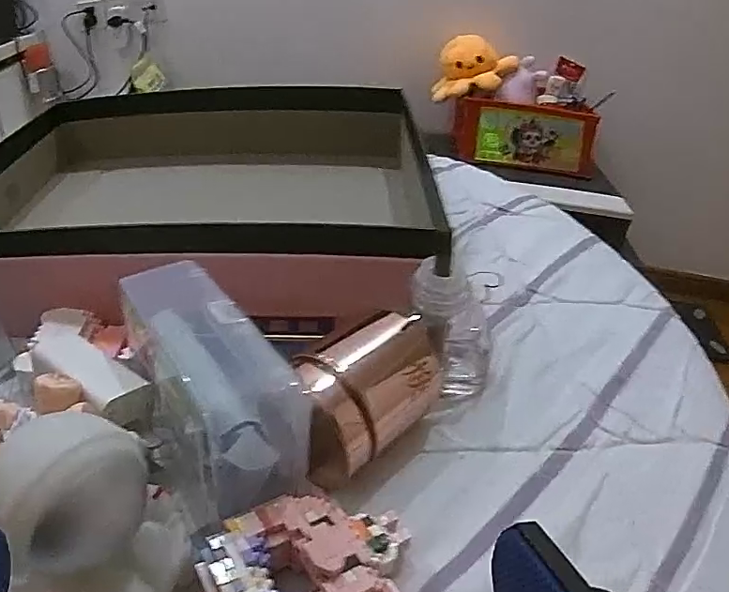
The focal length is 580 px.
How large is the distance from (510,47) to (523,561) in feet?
4.863

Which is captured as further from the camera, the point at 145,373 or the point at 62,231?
the point at 62,231

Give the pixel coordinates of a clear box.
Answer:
(217, 378)

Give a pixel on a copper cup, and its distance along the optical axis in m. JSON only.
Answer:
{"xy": [372, 392], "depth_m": 0.188}

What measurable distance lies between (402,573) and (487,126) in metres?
1.225

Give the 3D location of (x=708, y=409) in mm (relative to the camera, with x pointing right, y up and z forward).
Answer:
(167, -47, 237)

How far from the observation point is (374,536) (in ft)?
0.531

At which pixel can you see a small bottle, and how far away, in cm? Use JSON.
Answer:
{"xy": [451, 331], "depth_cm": 22.5}

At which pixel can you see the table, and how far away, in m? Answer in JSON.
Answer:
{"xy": [540, 472], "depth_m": 0.203}

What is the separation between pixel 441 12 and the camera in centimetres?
132.1

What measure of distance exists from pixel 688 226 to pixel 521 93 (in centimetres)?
76.9

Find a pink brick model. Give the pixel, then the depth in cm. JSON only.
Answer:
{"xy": [306, 589], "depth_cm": 15.1}

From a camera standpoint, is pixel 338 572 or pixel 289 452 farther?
pixel 289 452

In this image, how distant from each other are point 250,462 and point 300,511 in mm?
22

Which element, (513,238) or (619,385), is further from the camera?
(513,238)

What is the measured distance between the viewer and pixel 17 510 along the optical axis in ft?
0.361

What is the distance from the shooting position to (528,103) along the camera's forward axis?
1242 millimetres

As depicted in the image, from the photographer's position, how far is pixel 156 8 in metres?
1.309

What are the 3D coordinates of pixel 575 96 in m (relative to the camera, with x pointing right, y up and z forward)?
(0.549, 0.507, 1.343)

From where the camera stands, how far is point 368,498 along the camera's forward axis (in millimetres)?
190

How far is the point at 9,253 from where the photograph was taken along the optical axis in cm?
22.6

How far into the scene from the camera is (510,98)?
1238mm
